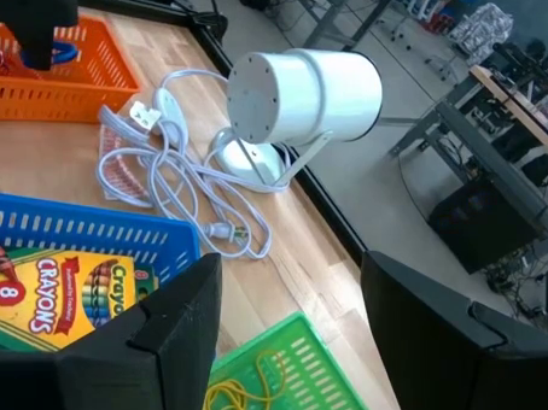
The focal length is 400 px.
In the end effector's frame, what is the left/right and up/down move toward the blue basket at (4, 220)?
17.8 cm left, 4.0 cm down
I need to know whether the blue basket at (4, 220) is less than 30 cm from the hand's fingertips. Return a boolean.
True
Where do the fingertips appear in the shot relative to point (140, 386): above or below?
Above
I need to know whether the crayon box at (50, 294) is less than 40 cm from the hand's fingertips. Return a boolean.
True
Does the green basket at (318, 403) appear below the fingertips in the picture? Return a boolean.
True
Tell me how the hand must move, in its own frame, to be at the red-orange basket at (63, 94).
18.6 cm left, 2.8 cm up, 25.7 cm forward
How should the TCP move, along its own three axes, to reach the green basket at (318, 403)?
3.2 cm right, 20.6 cm down, 14.8 cm forward
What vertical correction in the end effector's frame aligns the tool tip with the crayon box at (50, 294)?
8.2 cm down
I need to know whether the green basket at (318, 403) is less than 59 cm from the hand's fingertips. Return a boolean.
True
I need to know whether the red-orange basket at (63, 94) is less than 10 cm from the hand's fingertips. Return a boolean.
False
